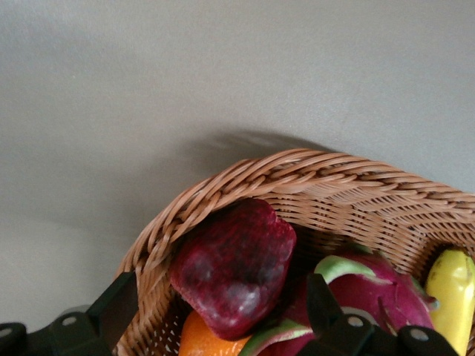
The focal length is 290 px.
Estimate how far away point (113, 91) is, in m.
0.189
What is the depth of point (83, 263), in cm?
22.3
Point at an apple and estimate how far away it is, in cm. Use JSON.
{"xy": [233, 264], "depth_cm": 15.8}
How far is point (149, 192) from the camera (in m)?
0.214
